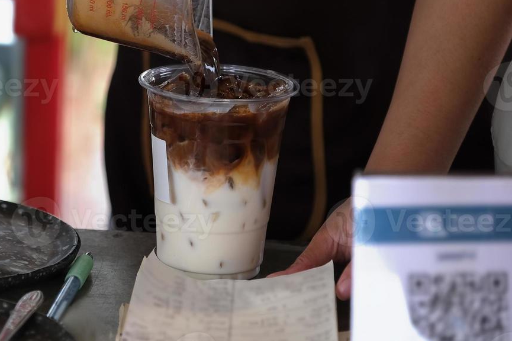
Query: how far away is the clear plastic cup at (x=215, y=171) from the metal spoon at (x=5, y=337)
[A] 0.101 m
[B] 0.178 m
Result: [B]
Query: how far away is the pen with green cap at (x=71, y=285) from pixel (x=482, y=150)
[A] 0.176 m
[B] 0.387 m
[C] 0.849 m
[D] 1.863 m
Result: [B]
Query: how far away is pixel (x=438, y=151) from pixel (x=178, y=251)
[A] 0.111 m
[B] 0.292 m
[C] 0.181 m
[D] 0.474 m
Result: [C]
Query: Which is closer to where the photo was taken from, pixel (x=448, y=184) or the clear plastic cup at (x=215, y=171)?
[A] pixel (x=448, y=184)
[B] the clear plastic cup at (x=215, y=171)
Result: [A]
